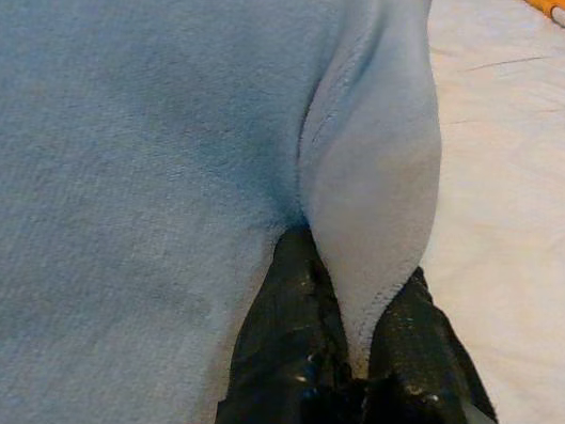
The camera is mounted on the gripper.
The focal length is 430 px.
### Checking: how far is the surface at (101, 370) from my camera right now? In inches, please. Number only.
2.9

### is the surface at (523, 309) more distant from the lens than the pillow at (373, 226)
Yes

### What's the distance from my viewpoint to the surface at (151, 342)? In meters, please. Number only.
0.077

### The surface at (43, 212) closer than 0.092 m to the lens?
Yes

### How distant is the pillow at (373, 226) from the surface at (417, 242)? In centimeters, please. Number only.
0.8

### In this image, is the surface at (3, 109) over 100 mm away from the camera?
No

